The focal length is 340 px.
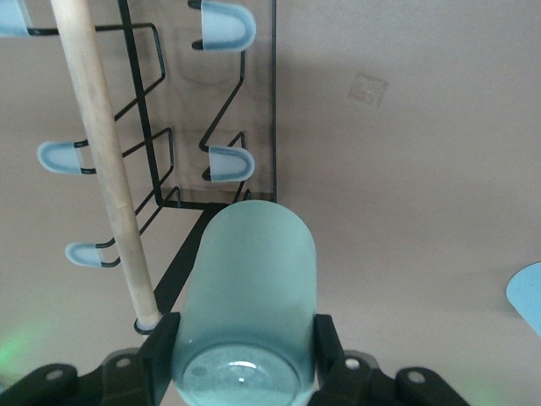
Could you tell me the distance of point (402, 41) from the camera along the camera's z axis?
277 mm

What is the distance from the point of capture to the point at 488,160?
1.031ft

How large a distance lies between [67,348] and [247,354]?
1.819 feet

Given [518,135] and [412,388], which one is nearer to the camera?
[412,388]

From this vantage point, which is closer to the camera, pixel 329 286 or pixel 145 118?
pixel 145 118

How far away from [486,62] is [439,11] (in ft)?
0.190

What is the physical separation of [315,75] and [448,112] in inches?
4.84

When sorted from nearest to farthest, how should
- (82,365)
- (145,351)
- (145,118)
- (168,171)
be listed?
(145,351), (145,118), (168,171), (82,365)

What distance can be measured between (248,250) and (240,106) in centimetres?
19.6

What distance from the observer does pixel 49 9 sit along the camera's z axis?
299mm

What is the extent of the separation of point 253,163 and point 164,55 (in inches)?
7.28

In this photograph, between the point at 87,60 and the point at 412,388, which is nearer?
the point at 412,388

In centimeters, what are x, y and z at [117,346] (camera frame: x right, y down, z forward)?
(-23.6, 22.3, 52.1)

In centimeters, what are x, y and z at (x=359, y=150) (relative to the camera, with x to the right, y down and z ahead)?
(8.5, -5.0, 32.6)

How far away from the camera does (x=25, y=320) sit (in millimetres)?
520

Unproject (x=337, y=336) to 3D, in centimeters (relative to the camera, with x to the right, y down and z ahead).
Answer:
(2.6, 5.2, 13.2)

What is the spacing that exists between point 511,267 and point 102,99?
16.44 inches

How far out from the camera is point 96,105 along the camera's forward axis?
15.4cm

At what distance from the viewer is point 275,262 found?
0.157 metres

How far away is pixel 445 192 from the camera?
33.5 cm

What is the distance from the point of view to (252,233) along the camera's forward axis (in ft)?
0.562

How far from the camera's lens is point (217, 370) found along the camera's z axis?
4.96 inches

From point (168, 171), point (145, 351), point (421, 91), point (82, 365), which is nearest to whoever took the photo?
point (145, 351)
